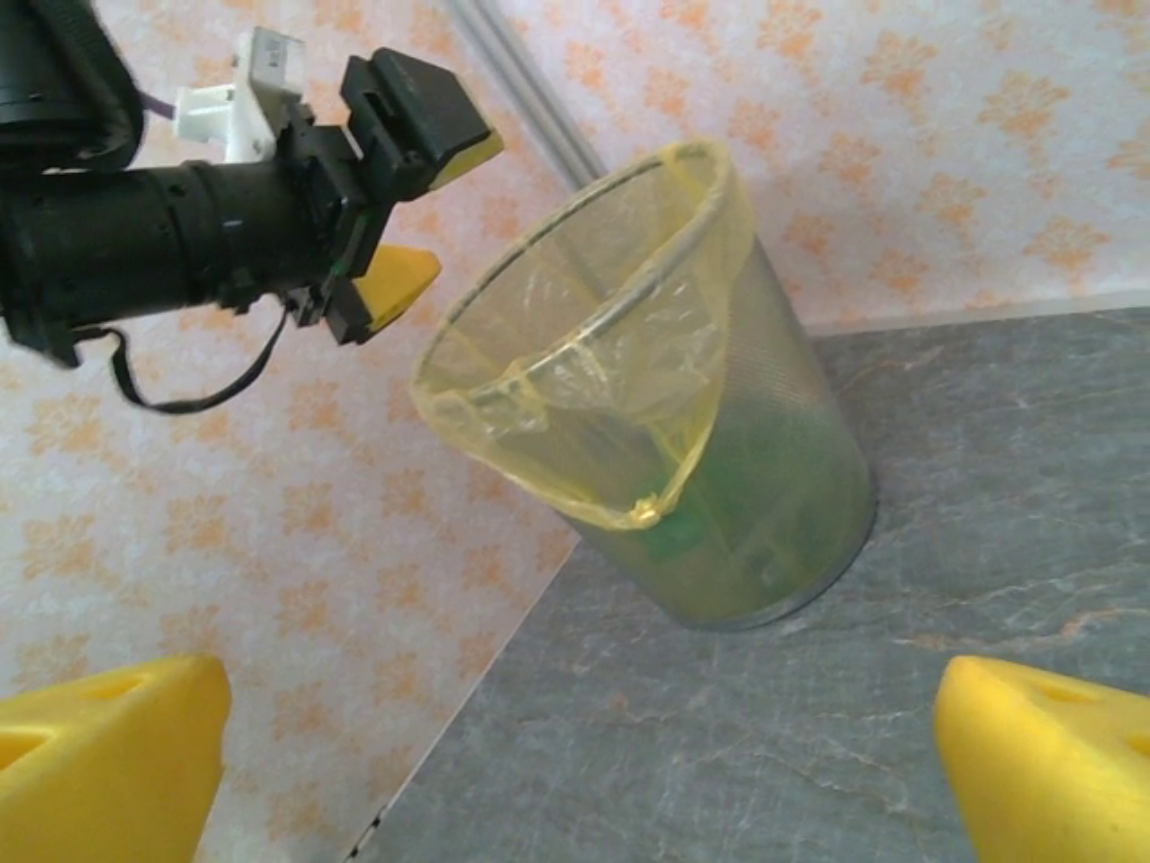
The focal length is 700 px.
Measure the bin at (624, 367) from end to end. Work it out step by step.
Physical span ~ 35.6 cm
Edges: (546, 221), (726, 628)
Span in pixels = sqrt((726 - 546)**2 + (628 - 221)**2) = 445 px
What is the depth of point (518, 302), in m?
0.594
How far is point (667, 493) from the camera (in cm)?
41.7
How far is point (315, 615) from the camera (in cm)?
65.5
